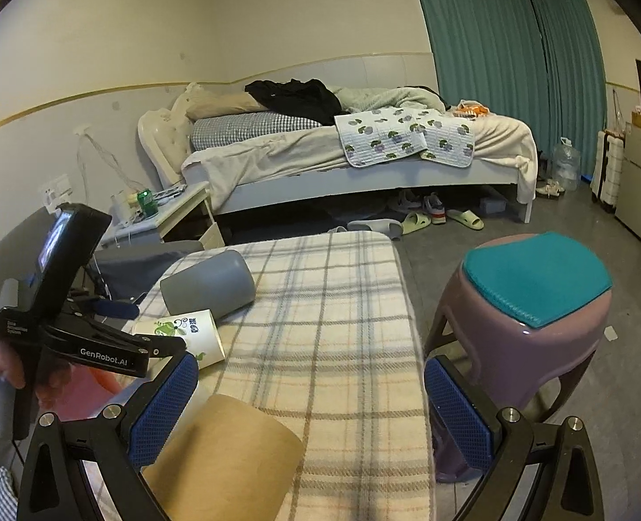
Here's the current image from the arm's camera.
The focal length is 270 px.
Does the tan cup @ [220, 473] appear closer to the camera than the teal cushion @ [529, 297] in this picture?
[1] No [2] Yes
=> 2
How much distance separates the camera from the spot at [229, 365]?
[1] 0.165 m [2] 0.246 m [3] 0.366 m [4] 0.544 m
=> 2
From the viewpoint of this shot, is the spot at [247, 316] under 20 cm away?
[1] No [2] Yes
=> 1
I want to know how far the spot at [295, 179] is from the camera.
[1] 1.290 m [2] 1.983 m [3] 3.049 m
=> 1
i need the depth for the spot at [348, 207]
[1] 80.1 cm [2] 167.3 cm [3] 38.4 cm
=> 2
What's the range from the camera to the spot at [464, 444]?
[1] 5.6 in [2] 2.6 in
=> 2
